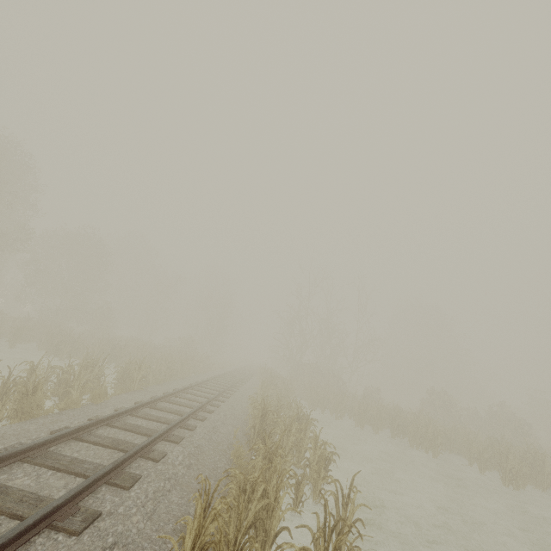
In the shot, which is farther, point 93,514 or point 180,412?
point 180,412

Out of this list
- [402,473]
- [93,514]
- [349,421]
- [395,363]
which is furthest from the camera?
[395,363]

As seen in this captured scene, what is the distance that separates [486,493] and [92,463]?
15045 mm

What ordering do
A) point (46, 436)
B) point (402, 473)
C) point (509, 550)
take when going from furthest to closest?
point (402, 473)
point (509, 550)
point (46, 436)

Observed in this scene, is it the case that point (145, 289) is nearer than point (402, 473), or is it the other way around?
point (402, 473)

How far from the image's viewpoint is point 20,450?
4719mm

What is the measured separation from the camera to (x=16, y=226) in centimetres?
2097

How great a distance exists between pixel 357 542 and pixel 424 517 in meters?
3.46

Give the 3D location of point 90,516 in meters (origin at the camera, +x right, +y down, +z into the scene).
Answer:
(-2.55, 3.33, 3.80)

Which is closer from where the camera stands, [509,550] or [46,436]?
[46,436]

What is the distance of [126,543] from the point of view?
374cm

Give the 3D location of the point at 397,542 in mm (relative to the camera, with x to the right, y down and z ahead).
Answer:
(3047, 6686, 6891)

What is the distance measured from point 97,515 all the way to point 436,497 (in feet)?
38.1

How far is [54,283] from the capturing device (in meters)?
32.0

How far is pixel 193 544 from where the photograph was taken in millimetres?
2996

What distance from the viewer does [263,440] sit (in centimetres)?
768

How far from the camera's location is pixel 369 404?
19.9m

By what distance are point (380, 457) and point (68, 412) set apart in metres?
13.3

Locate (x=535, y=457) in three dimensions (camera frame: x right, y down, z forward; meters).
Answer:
(12.50, 8.74, 13.23)

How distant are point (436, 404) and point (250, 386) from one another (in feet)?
61.2
